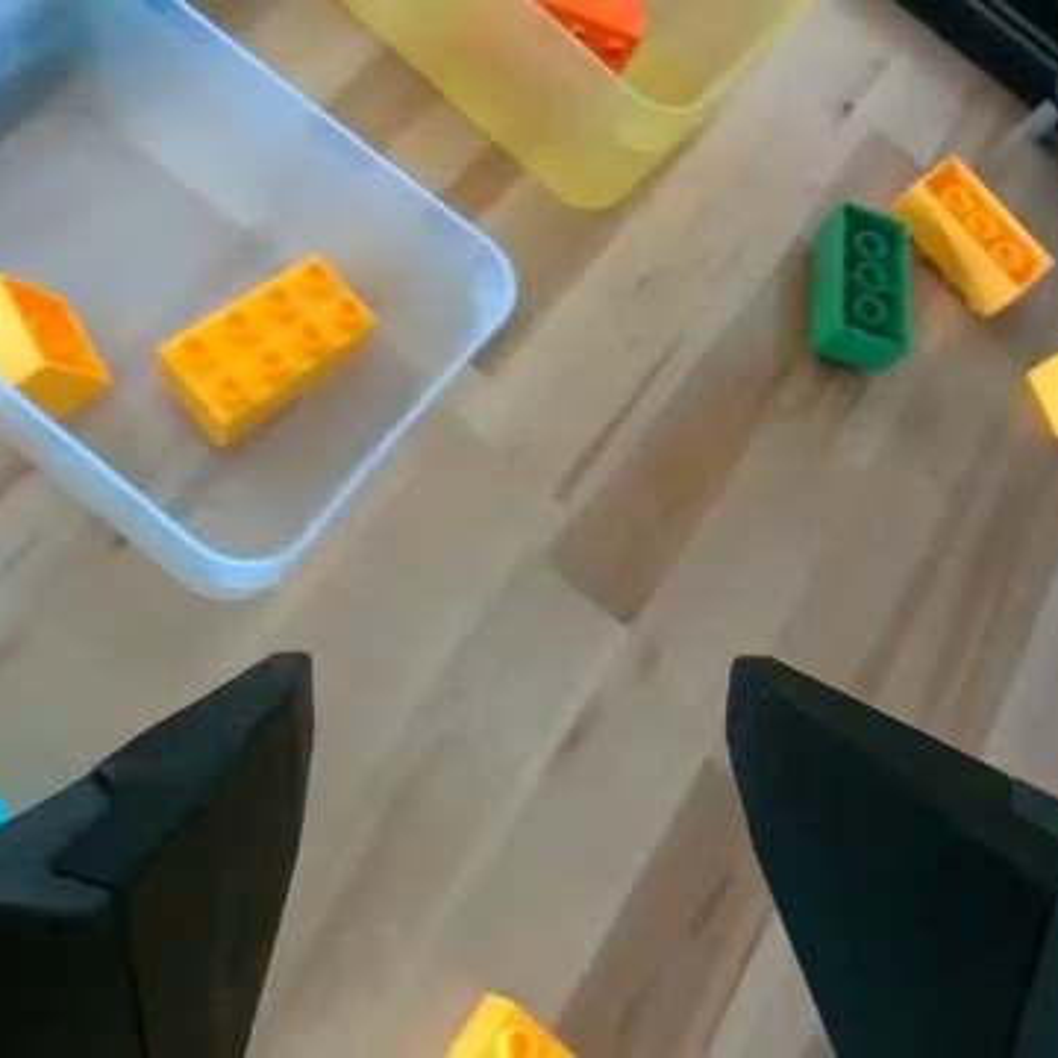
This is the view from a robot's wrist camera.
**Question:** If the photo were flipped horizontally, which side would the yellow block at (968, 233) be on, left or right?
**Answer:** Left.

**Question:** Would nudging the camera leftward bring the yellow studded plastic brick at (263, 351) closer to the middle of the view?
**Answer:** Yes.

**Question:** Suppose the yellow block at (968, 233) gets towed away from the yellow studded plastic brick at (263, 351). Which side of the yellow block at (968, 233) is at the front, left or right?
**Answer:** Right.

